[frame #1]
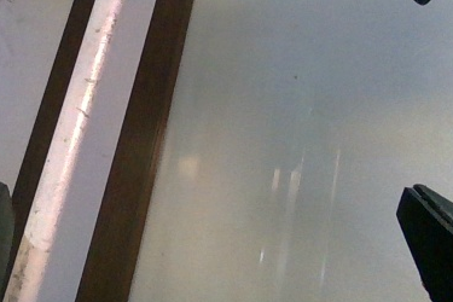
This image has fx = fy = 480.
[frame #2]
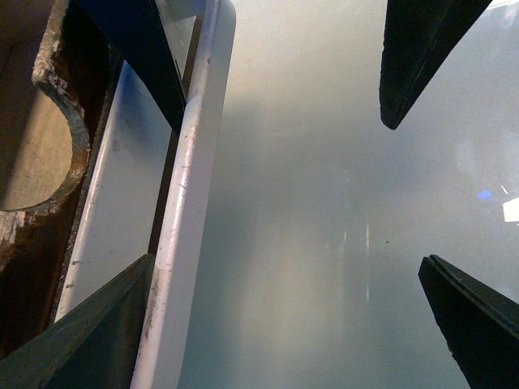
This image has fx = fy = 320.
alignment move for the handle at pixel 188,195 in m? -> left by 0.030 meters and up by 0.022 meters
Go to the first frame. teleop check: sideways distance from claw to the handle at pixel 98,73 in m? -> left by 0.021 meters
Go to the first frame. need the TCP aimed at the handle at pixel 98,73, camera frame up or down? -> up
